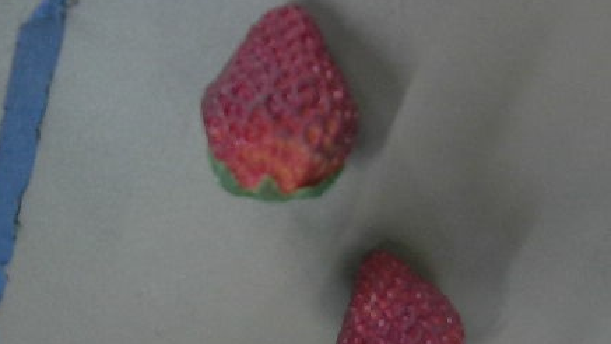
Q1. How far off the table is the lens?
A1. It's 13.8 cm up.

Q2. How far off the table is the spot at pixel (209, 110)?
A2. It's 2.4 cm up.

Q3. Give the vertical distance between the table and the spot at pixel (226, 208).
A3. Its height is 0.0 cm.

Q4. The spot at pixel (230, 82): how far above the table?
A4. It's 2.2 cm up.

